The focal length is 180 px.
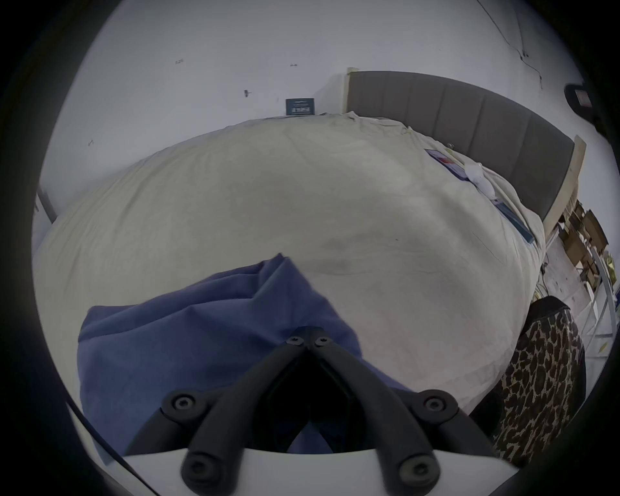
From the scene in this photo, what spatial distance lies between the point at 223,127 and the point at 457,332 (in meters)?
1.164

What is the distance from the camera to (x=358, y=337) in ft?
0.428

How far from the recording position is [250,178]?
28.8 cm

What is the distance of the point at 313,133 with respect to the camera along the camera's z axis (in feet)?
1.629

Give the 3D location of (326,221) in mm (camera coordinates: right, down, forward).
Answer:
(20, -32, 217)

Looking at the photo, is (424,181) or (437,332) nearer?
(437,332)

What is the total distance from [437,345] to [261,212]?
24.3 centimetres

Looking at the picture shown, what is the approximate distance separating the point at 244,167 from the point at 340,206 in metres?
0.216

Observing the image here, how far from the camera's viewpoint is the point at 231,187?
0.888ft

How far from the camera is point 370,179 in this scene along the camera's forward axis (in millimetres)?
297

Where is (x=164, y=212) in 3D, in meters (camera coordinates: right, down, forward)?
(-0.233, -0.057, 0.228)

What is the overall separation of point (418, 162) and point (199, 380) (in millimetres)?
539

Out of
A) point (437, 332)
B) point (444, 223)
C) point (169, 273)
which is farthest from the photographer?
point (444, 223)

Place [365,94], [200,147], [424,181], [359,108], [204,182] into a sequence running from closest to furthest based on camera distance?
1. [204,182]
2. [424,181]
3. [200,147]
4. [365,94]
5. [359,108]

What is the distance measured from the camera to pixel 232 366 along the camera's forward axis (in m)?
0.099

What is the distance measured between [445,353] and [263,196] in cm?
28.5

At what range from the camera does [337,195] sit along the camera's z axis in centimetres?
25.7

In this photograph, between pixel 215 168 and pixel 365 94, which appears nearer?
pixel 215 168

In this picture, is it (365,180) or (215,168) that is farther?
(215,168)

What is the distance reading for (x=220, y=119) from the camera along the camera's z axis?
74.4cm

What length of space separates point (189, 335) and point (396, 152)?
1.756ft

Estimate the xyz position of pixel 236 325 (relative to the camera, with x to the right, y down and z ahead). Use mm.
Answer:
(-50, 52, 109)

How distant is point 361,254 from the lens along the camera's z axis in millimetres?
185
